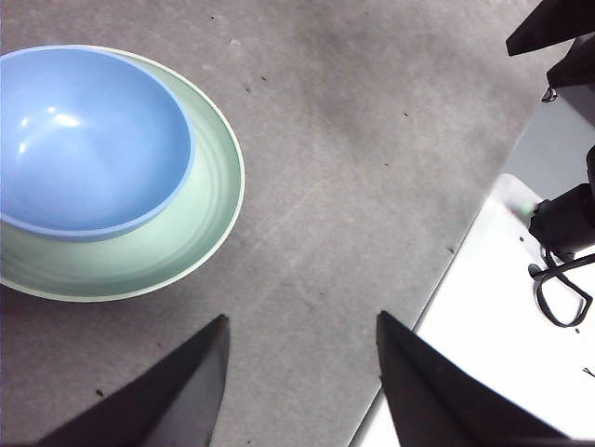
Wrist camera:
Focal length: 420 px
**Question:** Check: point (120, 409) nearer than 10 cm to camera? Answer in JSON.
**Answer:** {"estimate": true}

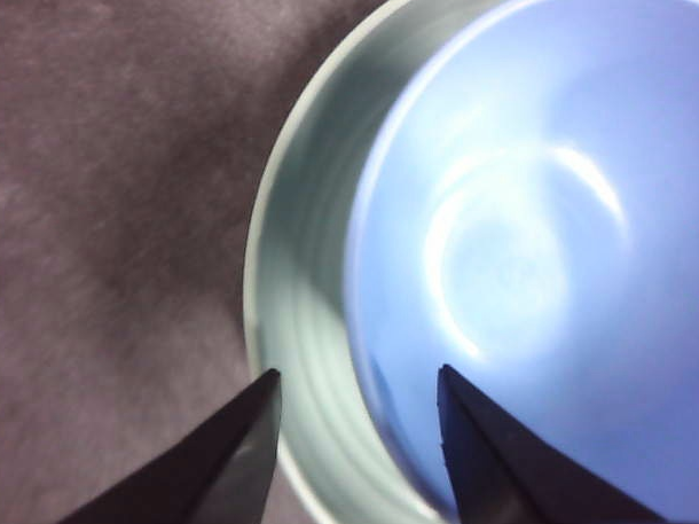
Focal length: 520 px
**Question:** Check: the bowl at (536, 245) nearer than 10 cm to camera? Answer in JSON.
**Answer:** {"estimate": false}

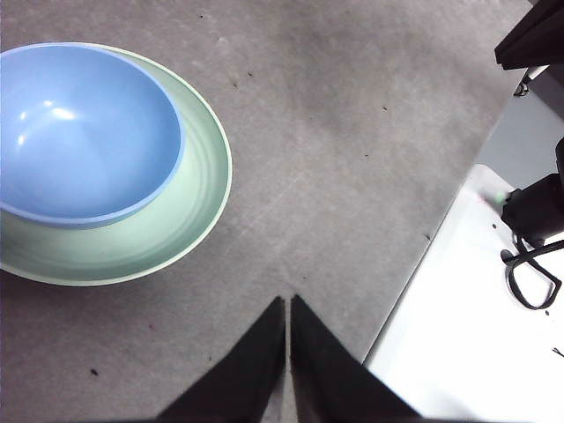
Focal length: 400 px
**Question:** Check: the bowl at (84, 132) nearer than 15 cm to camera? Answer in JSON.
**Answer:** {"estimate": false}

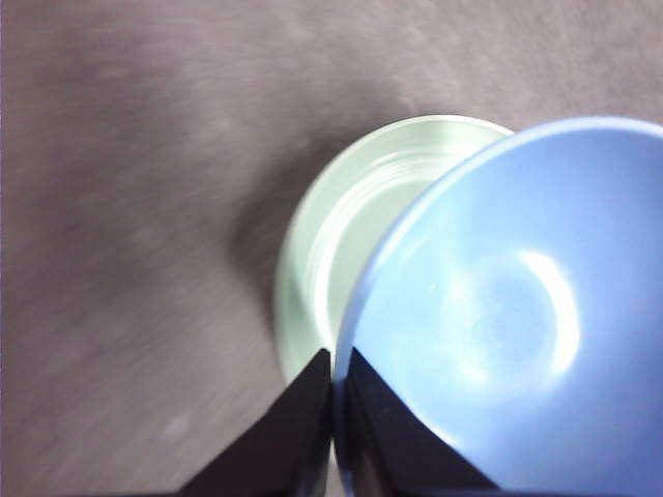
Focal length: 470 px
**Question:** Check: the plate at (332, 242) nearer than 10 cm to camera? Answer in JSON.
**Answer:** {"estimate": false}

